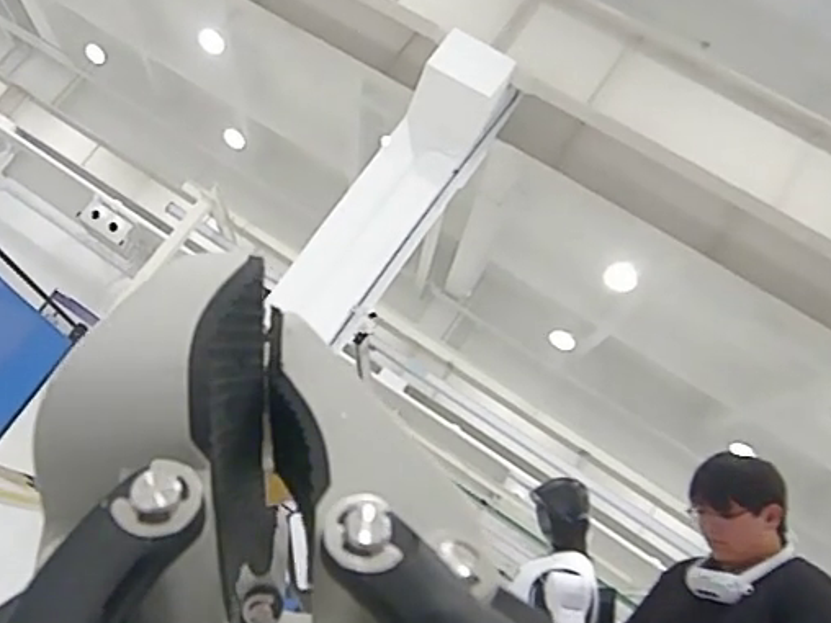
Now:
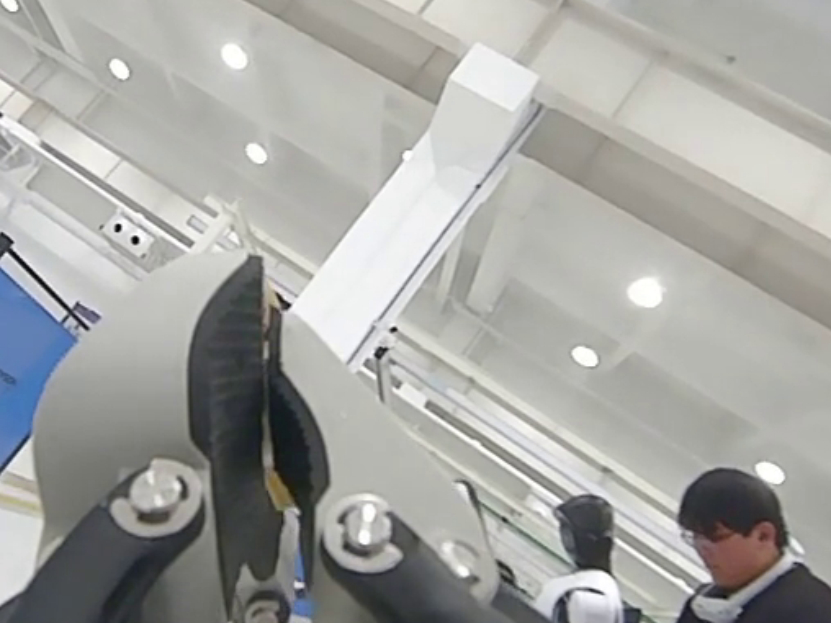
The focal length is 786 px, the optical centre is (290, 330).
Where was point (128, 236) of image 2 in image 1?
[106, 222]
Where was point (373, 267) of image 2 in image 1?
[352, 253]
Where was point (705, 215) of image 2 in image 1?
[680, 199]
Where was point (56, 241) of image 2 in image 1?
[33, 228]
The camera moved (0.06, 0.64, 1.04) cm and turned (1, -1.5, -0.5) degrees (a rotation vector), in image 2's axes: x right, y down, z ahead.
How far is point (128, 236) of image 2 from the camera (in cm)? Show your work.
Same point in image 1: (106, 222)
Lens distortion: small
With the camera's turn undone = (106, 222) rotated by (-1, 1.5, 0.5) degrees = (129, 235)
Disparity in x = 129 − 128 = 1 px, too small to triangulate
Depth by eye ≈ 785.4 cm
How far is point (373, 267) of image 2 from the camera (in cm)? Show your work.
Same point in image 1: (352, 253)
Lens distortion: small
With the camera's turn undone = (352, 253) rotated by (-1, 1.5, 0.5) degrees = (373, 267)
Disparity in x = 373 − 373 = 0 px, too small to triangulate
Depth by eye ≈ 672.3 cm
